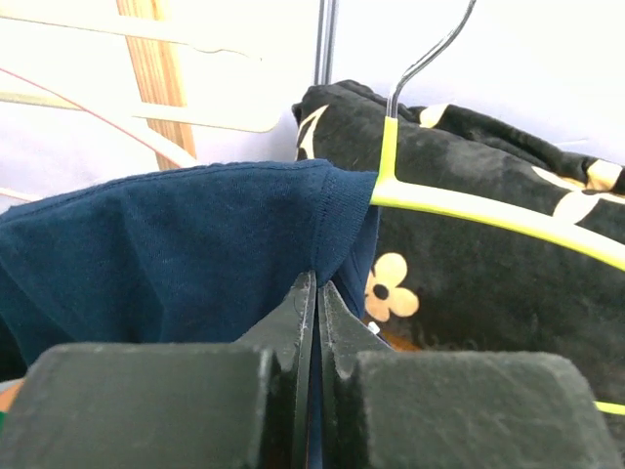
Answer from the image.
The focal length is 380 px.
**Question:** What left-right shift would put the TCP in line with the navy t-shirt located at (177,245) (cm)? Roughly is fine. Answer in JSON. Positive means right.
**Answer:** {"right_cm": -5}

